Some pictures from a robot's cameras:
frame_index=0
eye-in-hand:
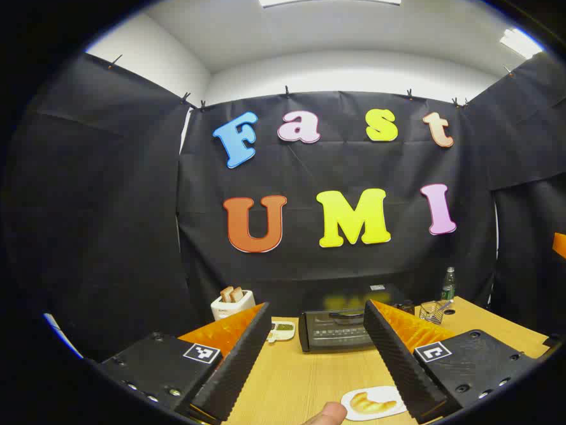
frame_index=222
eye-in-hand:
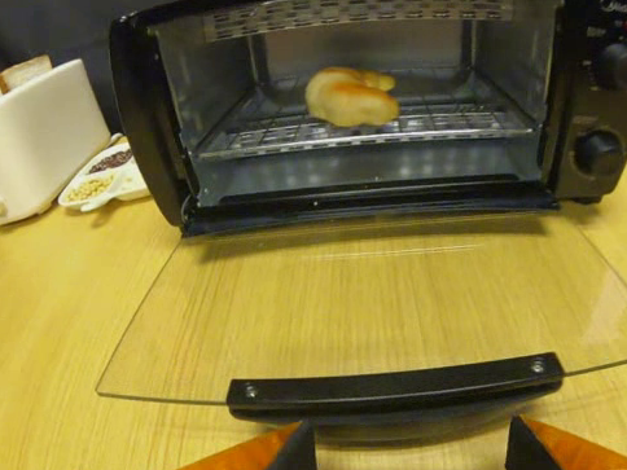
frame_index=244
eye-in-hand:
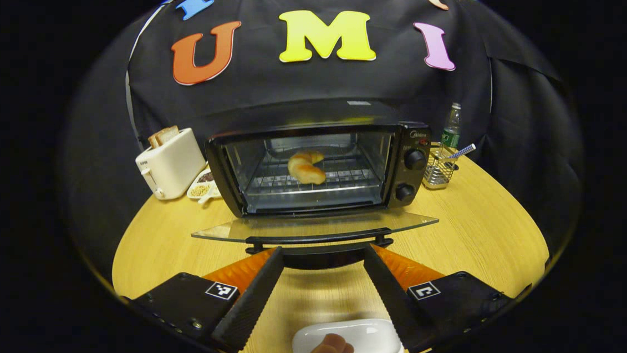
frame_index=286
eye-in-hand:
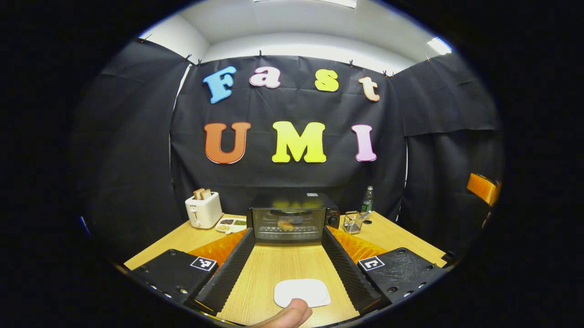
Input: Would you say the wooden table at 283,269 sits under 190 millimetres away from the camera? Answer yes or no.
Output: No
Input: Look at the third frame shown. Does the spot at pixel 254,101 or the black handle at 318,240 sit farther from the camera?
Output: The spot at pixel 254,101
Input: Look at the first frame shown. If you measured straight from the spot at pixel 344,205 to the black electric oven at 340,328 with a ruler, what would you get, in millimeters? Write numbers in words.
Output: Six hundred three millimetres
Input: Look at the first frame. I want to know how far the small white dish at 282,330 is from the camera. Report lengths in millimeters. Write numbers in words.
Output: Six hundred twenty-eight millimetres
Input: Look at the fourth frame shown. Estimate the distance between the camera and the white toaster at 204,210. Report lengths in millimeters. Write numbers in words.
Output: Five hundred eleven millimetres
